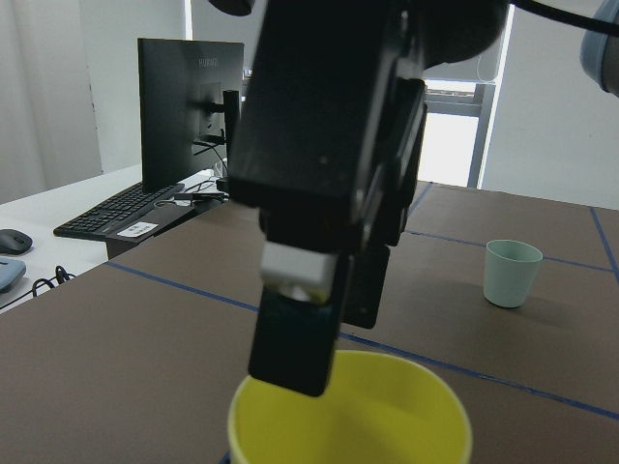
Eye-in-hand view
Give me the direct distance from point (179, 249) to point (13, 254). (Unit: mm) 384 mm
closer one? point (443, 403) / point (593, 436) point (443, 403)
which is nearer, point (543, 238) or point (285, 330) point (285, 330)
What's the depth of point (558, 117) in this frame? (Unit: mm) 1816 mm
